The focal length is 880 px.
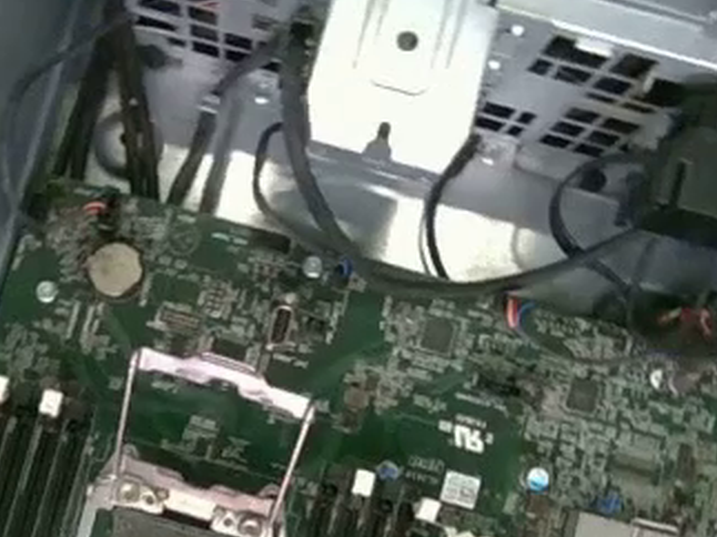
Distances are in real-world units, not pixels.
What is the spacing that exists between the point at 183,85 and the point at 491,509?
0.675ft

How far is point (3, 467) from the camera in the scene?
1.001ft

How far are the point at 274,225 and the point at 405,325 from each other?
6.4 cm

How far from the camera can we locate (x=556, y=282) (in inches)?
14.04

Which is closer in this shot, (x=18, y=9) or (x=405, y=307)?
(x=18, y=9)

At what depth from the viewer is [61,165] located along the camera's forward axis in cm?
34.4

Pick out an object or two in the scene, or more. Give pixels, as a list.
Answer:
- cover (229,378)

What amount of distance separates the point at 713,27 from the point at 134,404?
22.3 cm

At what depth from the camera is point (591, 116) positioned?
0.33 metres

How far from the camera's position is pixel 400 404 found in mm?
330

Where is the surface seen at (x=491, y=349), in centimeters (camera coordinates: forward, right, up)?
(33.8, 4.9, -3.1)

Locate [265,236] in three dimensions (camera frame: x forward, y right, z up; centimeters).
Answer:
(33.5, -3.5, 1.2)

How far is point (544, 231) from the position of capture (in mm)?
365

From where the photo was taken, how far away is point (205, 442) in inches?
12.53

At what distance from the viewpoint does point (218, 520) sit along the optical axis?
1.014 ft

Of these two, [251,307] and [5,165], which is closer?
[5,165]

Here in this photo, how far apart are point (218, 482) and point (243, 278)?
7.7cm

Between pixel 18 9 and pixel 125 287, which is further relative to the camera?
pixel 125 287
